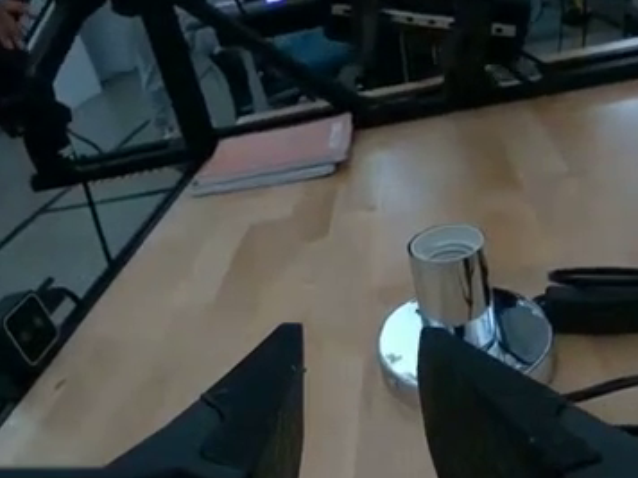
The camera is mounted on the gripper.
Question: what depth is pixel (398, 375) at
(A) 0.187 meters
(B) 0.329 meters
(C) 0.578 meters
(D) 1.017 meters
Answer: B

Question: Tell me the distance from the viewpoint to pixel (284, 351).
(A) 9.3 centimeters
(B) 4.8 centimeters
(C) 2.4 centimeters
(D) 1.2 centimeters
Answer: A

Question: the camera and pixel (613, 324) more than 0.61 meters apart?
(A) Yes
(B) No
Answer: B

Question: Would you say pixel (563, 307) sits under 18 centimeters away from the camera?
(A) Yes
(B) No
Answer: B

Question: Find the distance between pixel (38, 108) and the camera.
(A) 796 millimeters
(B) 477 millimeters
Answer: A

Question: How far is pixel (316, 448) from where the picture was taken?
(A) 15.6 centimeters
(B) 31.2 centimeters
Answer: B

